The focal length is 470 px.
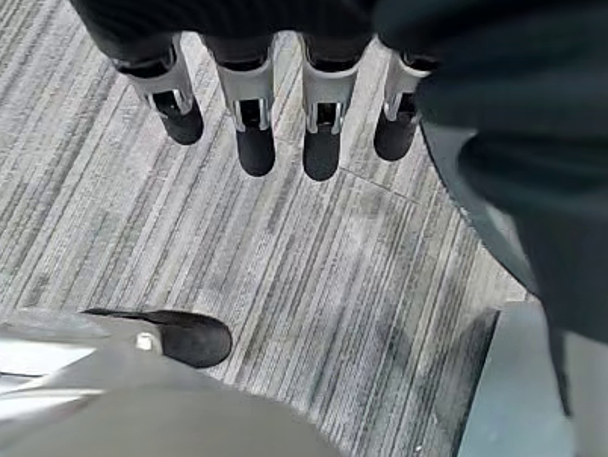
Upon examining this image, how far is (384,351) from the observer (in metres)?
0.617

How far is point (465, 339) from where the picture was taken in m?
0.648

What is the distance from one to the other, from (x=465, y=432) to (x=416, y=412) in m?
0.064

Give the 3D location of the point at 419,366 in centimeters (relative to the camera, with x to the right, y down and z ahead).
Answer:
(15.5, 18.6, 62.6)

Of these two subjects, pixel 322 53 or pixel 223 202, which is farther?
pixel 223 202

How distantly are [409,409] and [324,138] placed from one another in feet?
1.752

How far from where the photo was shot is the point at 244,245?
59.0cm

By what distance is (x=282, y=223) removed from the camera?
0.606 meters

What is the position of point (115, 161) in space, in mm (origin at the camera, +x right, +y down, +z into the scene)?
(-227, -81, 570)

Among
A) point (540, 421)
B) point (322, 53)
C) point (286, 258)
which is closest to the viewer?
point (322, 53)

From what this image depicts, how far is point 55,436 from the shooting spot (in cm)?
13.8

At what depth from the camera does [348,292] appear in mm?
615

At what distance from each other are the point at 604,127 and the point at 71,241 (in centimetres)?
58.1

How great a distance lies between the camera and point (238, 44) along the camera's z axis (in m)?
0.110

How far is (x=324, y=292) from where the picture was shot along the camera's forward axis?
60.7 cm

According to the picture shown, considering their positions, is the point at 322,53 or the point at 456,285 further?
the point at 456,285

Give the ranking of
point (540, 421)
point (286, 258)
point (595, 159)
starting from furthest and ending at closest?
point (286, 258)
point (540, 421)
point (595, 159)

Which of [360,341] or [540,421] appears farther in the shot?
[360,341]

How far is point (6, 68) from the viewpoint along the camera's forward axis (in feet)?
1.822

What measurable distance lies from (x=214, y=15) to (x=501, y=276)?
26.40 inches

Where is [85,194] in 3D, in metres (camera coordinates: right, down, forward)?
(-0.258, -0.040, 0.557)

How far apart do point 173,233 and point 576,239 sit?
55.1 cm

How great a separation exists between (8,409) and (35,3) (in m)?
0.575
